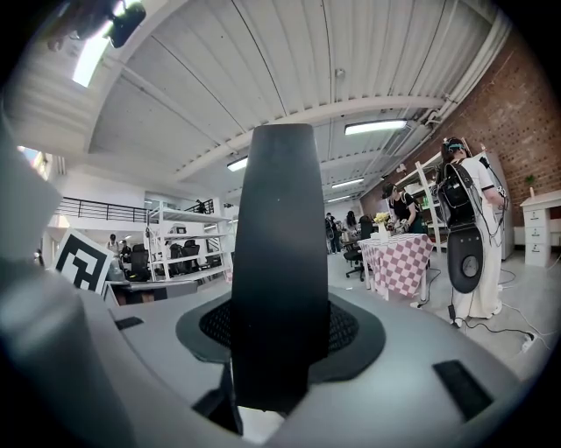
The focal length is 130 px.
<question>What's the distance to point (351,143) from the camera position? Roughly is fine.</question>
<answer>2.7 metres</answer>
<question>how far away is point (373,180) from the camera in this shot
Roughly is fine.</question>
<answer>4.5 metres</answer>
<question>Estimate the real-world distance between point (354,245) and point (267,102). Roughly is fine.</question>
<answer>3.1 metres</answer>
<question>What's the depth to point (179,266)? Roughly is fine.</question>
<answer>2.6 metres</answer>
